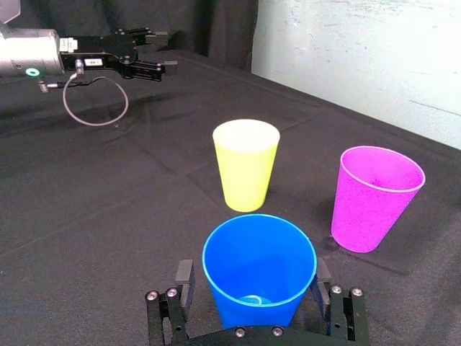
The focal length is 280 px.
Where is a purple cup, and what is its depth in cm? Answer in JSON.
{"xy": [379, 180], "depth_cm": 26.5}
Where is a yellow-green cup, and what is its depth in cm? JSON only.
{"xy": [245, 142], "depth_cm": 29.4}
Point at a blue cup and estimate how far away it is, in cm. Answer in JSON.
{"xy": [260, 259], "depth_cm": 20.6}
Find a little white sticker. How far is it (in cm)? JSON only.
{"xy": [88, 61], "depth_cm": 37.6}
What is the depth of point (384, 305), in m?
0.22
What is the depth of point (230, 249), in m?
0.19
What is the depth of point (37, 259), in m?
0.26
